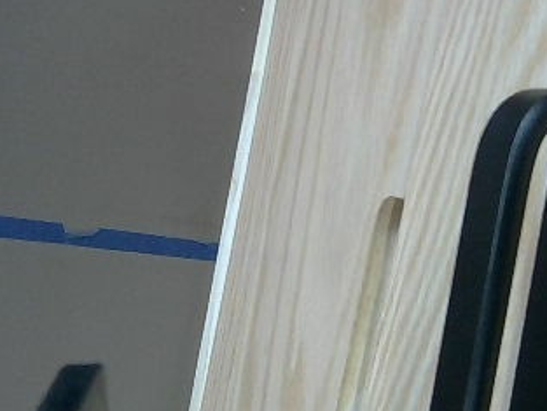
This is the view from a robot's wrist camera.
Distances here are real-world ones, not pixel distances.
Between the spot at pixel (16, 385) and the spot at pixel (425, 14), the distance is 26 cm.
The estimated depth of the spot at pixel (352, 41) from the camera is 31 cm.
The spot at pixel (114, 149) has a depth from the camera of 39 cm.
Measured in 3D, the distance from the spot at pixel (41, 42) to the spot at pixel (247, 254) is 13 cm.
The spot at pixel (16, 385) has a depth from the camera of 39 cm.
